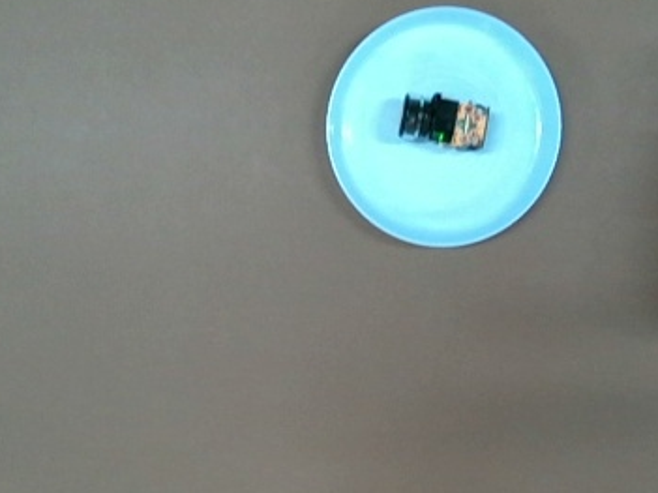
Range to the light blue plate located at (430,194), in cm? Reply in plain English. The light blue plate located at (430,194) has a depth from the camera of 59.7 cm.
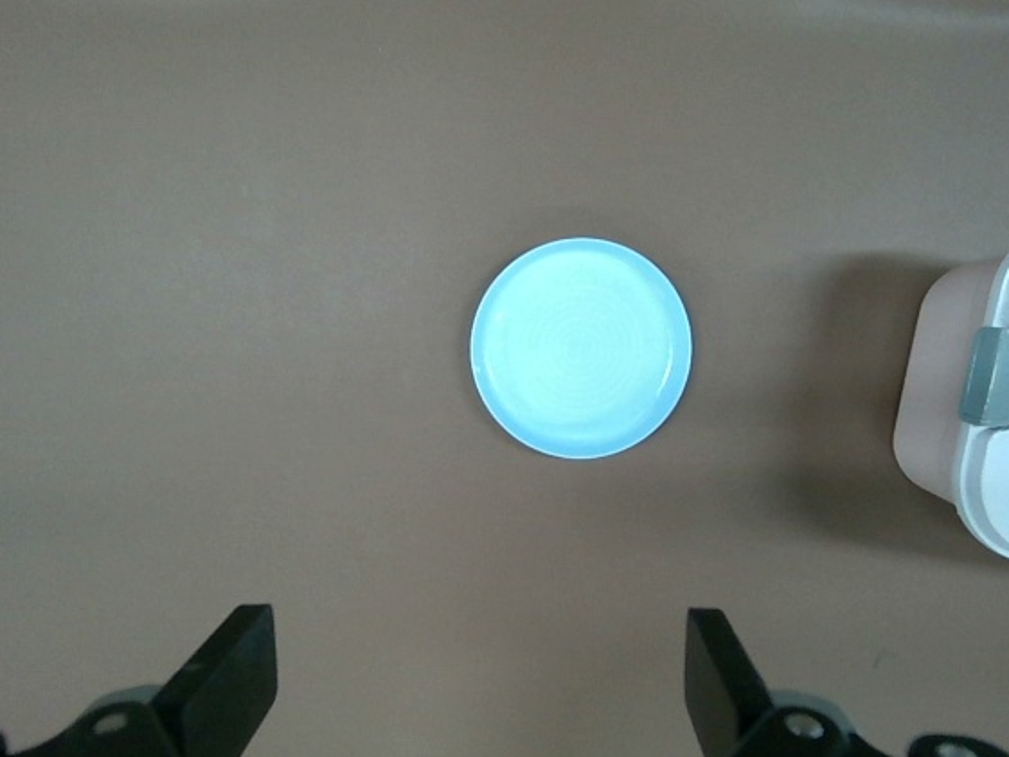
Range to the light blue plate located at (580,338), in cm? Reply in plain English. The light blue plate located at (580,338) has a depth from the camera of 60.1 cm.
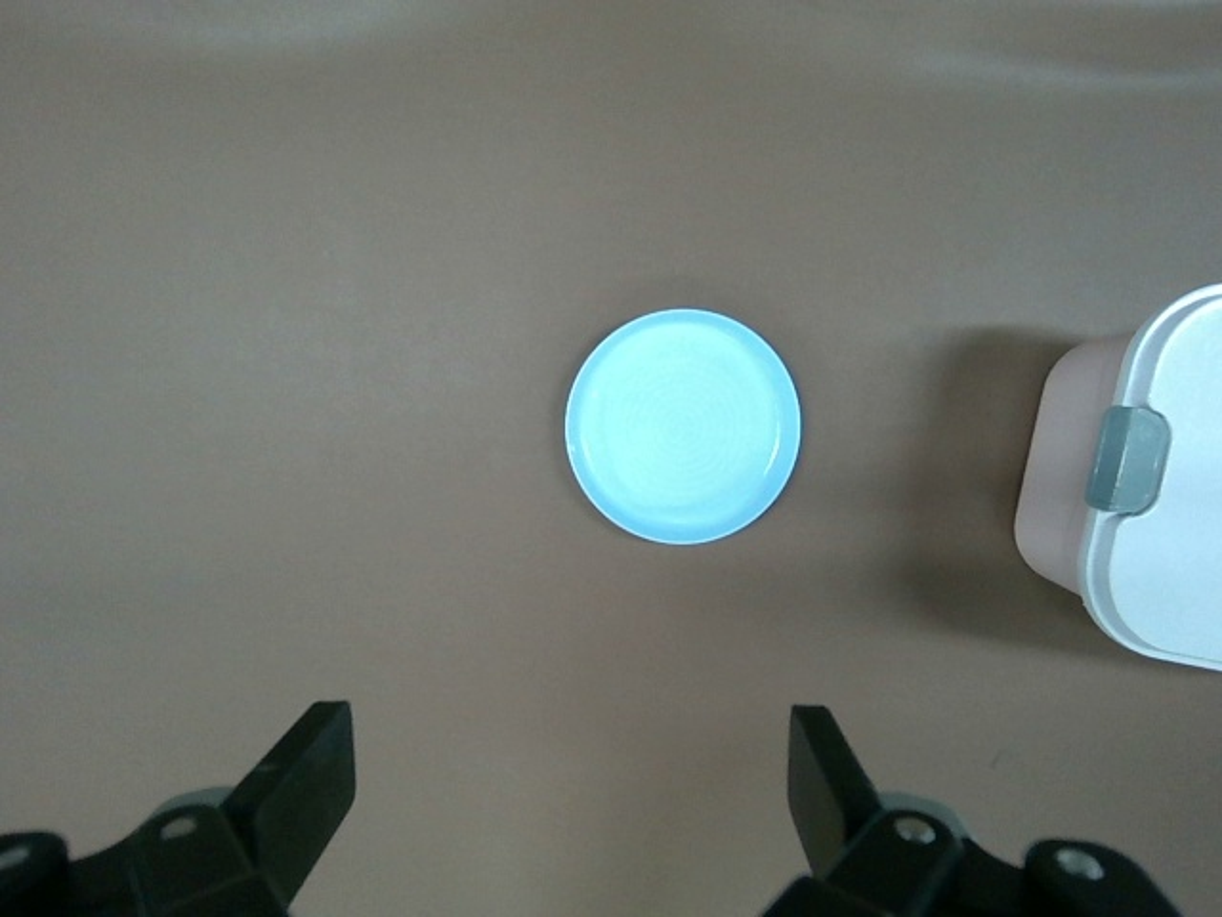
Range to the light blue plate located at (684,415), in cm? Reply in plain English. The light blue plate located at (684,415) has a depth from the camera of 59.9 cm.
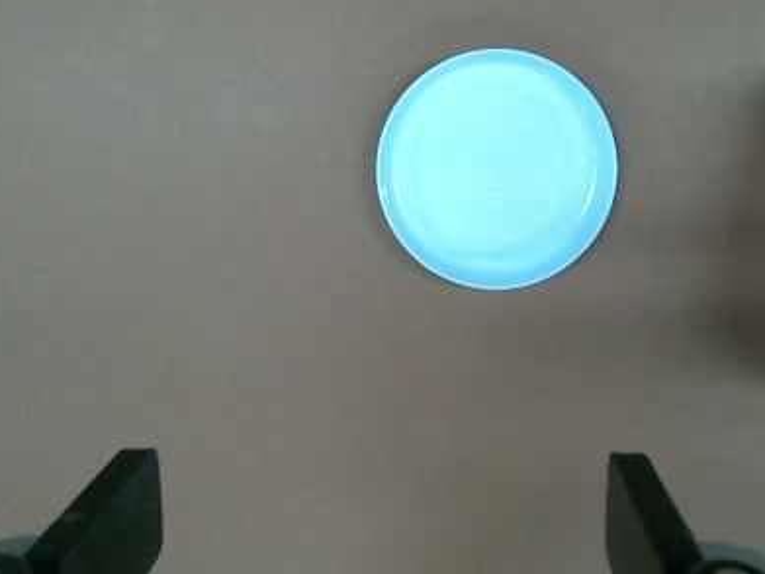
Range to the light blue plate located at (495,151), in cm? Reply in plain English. The light blue plate located at (495,151) has a depth from the camera of 60.0 cm.
